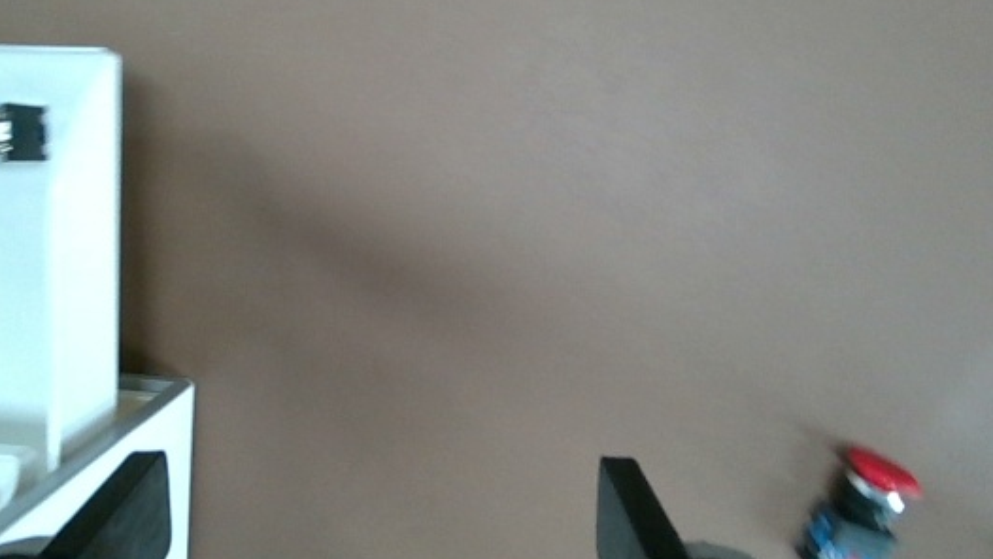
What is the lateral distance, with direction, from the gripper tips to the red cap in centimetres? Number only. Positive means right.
27.1
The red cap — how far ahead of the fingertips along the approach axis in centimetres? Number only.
24.0
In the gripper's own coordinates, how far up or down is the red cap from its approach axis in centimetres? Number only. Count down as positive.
12.3
